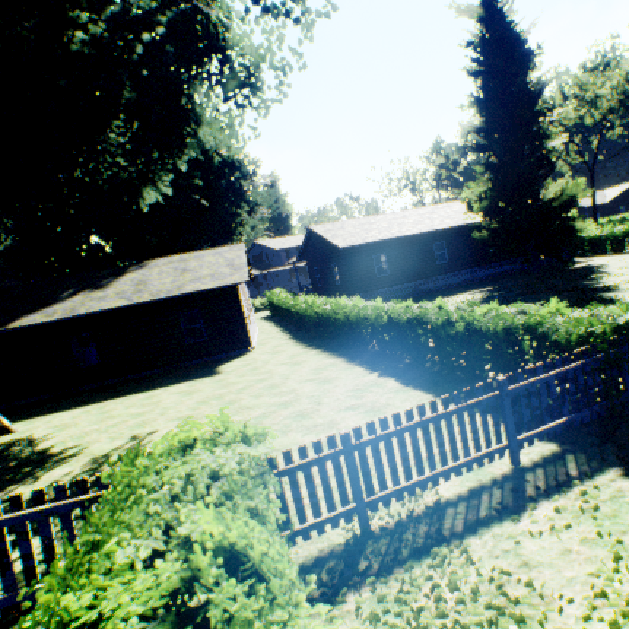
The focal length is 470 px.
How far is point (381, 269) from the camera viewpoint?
43886mm

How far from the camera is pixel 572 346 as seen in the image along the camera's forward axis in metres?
7.53

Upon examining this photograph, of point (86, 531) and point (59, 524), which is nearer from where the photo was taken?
point (86, 531)

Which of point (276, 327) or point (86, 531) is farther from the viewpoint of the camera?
point (276, 327)

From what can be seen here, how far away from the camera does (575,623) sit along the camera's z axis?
3.84 m

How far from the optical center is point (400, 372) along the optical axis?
13.6 meters

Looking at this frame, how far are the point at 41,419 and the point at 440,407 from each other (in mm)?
15936

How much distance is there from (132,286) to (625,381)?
2282cm

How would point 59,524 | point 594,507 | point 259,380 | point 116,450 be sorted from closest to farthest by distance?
1. point 594,507
2. point 59,524
3. point 116,450
4. point 259,380

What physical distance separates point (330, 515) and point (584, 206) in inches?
2971

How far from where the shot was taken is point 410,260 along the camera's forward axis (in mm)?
33710

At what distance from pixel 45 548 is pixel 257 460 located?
10.1ft

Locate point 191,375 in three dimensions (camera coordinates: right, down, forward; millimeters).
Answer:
(-5235, 2696, 21320)

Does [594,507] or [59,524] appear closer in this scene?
[594,507]

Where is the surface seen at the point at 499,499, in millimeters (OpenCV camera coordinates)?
(2503, 2495, 5987)

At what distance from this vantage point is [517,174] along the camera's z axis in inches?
1209

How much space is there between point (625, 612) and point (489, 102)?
32.6 metres

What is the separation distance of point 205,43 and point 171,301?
11.5 metres

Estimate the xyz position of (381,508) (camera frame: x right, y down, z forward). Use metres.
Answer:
(0.97, 2.75, 6.52)

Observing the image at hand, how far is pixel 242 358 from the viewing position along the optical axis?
2303 cm

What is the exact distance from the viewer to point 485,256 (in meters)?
35.4

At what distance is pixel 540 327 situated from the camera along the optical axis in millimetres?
8406

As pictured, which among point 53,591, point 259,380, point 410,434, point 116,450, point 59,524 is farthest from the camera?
point 259,380
